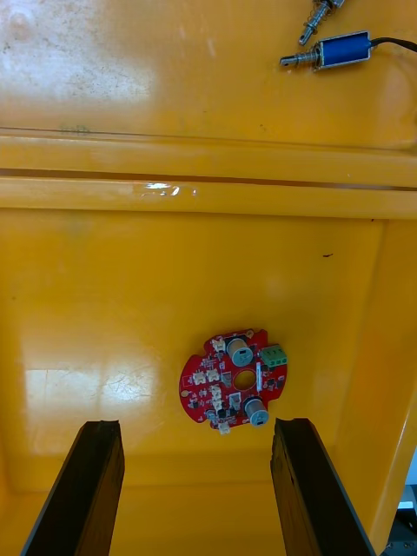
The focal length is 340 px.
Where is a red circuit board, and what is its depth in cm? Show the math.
Position in the image: (201, 387)
Endpoints: (188, 413), (262, 354)
Span in the image = √((262 − 188)² + (413 − 354)²) = 95 px
Actual span ≈ 7.6 cm
Depth = focal length × actual span ÷ span in the image = 340 × 7.6 ÷ 95 = 27.2 cm
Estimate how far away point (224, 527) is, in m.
0.290
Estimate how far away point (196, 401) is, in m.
0.269
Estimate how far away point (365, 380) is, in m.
0.276
